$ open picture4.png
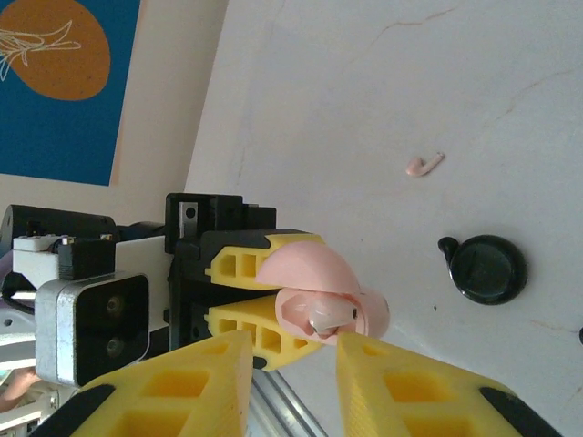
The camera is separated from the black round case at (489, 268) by 24.3 cm.
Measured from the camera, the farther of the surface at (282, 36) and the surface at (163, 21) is the surface at (163, 21).
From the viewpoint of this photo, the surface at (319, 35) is 43.3 cm away.
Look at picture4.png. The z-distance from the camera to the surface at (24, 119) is 59.4 cm.
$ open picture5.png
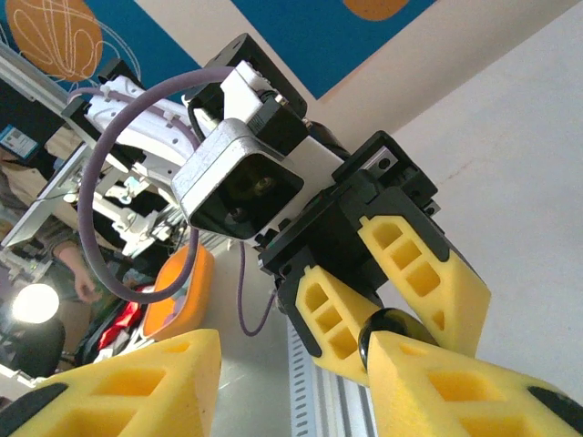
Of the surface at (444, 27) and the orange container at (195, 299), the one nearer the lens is the surface at (444, 27).
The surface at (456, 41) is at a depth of 66.6 cm.
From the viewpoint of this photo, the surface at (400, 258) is 14.3 cm away.
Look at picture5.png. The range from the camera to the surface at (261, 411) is 51.7 cm.
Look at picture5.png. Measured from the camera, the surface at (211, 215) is 14.1 cm away.
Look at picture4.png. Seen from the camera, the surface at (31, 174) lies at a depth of 62.6 cm.
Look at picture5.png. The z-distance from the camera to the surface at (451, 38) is 66.3 cm.
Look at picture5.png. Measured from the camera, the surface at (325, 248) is 18.2 cm away.
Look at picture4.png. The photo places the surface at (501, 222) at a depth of 25.7 cm.
